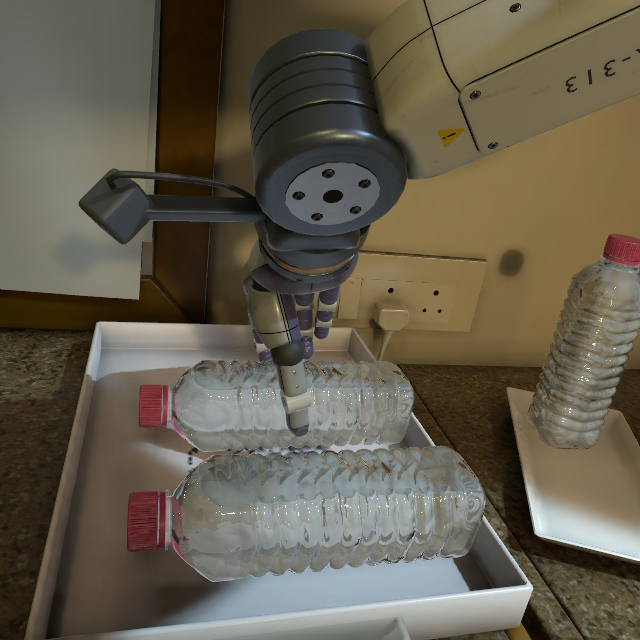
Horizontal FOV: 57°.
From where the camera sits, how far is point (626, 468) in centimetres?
55.3

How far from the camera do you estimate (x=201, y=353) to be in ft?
1.893

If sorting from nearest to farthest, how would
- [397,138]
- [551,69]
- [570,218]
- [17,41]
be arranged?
[551,69] < [397,138] < [17,41] < [570,218]

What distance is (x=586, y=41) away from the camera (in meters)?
0.209

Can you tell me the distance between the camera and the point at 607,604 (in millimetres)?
404

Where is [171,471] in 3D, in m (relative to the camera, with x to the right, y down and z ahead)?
(-0.104, 0.106, 0.410)

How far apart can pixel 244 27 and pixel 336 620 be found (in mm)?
479

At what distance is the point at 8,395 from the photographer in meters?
0.474

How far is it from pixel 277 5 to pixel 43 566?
18.72 inches

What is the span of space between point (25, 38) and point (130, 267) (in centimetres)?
20.7

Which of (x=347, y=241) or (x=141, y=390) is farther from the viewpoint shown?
(x=141, y=390)

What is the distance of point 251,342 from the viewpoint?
595mm

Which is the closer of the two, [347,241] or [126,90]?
[347,241]

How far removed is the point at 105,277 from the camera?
564 mm

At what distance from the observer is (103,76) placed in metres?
0.496

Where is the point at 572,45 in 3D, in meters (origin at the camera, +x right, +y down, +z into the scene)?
(0.090, -0.098, 0.210)

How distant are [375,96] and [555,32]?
0.237 feet

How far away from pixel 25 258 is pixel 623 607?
1.842 feet

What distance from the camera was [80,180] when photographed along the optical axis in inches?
20.71

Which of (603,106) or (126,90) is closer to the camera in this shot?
(603,106)

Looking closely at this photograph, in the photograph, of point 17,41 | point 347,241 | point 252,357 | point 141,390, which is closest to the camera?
point 347,241

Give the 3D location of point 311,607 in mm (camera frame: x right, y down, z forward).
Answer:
(-5, 158, 322)

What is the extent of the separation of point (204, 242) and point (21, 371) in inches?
7.92
